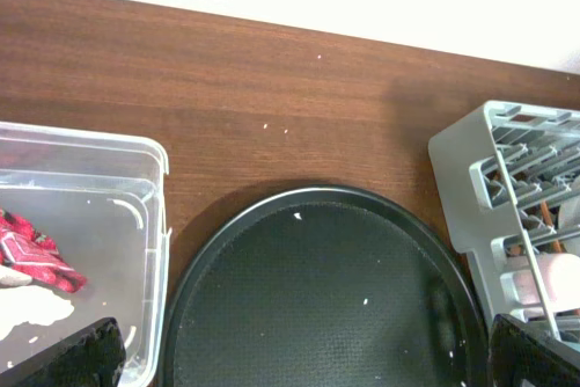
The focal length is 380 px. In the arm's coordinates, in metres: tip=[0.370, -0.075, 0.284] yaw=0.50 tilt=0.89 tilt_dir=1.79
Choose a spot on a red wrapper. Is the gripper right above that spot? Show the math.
Red wrapper: at (7, 238)
Where the gripper would land: (204, 350)
Offset right in the image ≈ -0.168 m
Offset up in the image ≈ 0.080 m
Image right, in the arm's axes = (cos(yaw), sin(yaw)) = (cos(0.50), sin(0.50)) = (0.878, 0.479)
Image up, in the arm's axes = (-sin(yaw), cos(yaw)) = (-0.479, 0.878)
Move = offset right × image right + offset up × image up = -0.168 × (0.878, 0.479) + 0.080 × (-0.479, 0.878) = (-0.186, -0.010) m
Goal = tip + move = (0.370, -0.075) + (-0.186, -0.010) = (0.184, -0.085) m
Distance to move = √((-0.186)² + (-0.010)²) = 0.186 m
Lined up (within 0.02 m)? 0.186 ≥ 0.02, so no
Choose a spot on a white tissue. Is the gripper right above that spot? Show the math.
White tissue: at (7, 301)
Where the gripper would land: (204, 350)
Offset right in the image ≈ -0.155 m
Offset up in the image ≈ 0.031 m
Image right, in the arm's axes = (cos(yaw), sin(yaw)) = (cos(0.50), sin(0.50)) = (0.878, 0.479)
Image up, in the arm's axes = (-sin(yaw), cos(yaw)) = (-0.479, 0.878)
Move = offset right × image right + offset up × image up = -0.155 × (0.878, 0.479) + 0.031 × (-0.479, 0.878) = (-0.151, -0.047) m
Goal = tip + move = (0.370, -0.075) + (-0.151, -0.047) = (0.219, -0.122) m
Distance to move = √((-0.151)² + (-0.047)²) = 0.158 m
Lined up (within 0.02 m)? 0.158 ≥ 0.02, so no
